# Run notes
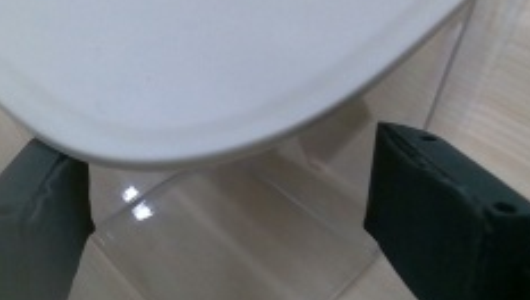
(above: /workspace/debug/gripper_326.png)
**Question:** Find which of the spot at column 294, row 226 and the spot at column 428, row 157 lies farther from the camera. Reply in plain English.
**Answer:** the spot at column 294, row 226

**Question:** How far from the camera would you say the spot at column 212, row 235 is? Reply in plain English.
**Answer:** Depth: 0.206m.

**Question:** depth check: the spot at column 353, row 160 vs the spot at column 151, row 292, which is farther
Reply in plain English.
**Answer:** I think the spot at column 353, row 160.

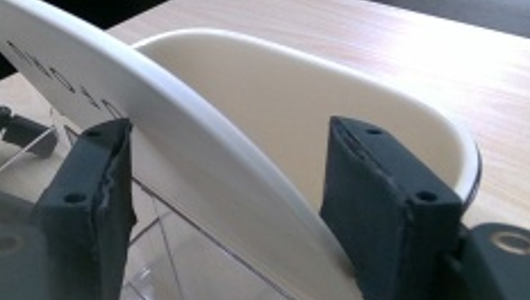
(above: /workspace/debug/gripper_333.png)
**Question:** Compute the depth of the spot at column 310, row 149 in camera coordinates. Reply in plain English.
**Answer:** 0.226m, roughly.

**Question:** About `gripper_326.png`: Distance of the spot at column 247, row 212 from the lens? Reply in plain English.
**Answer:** 0.214m from the camera.

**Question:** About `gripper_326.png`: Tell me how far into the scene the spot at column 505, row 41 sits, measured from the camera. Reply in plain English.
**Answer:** Approximately 0.291m.

